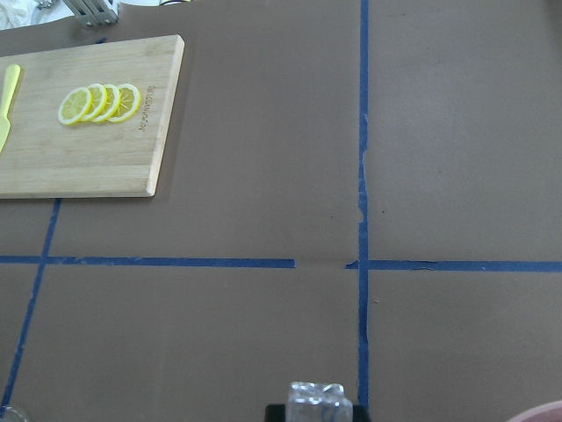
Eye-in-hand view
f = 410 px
### Quick one: depth of the point at x=510, y=186?
(1) 16.3 in
(2) 32.7 in
(3) 8.1 in
1

### Give me the depth of the point at x=144, y=273.
(1) 9.7 in
(2) 18.6 in
2

### Estimate the true distance between the point at x=449, y=343 and the point at x=37, y=33.
(1) 20.8 in
(2) 61.6 in
(3) 42.9 in
(4) 29.9 in
4

### Tell me which of the point at x=173, y=14 and the point at x=449, y=343 is more distant from the lens.
(1) the point at x=173, y=14
(2) the point at x=449, y=343
1

### Nearer to camera: the point at x=534, y=101, or the point at x=37, y=33?
(1) the point at x=534, y=101
(2) the point at x=37, y=33
1

